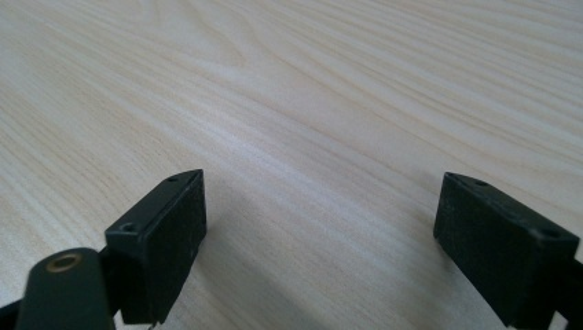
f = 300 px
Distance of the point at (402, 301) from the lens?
I'd say 3.8 inches.
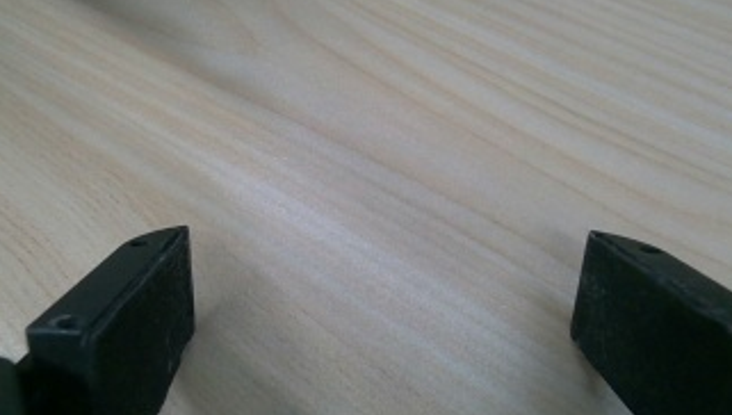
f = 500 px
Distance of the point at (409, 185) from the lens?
I'd say 4.9 inches.
